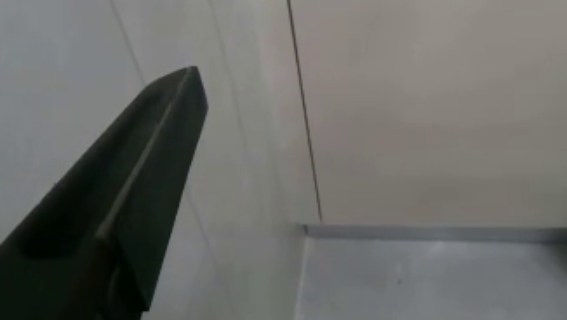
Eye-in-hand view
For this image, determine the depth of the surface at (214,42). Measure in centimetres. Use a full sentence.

The camera sees the surface at (214,42) at a depth of 38.9 cm.

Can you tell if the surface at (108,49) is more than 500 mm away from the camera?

nope

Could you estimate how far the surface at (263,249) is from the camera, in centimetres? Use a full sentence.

The depth of the surface at (263,249) is 56.7 cm.

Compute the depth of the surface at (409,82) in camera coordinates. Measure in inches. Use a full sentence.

From where the picture was taken, the surface at (409,82) is about 20.5 in away.

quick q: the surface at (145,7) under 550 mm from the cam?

yep

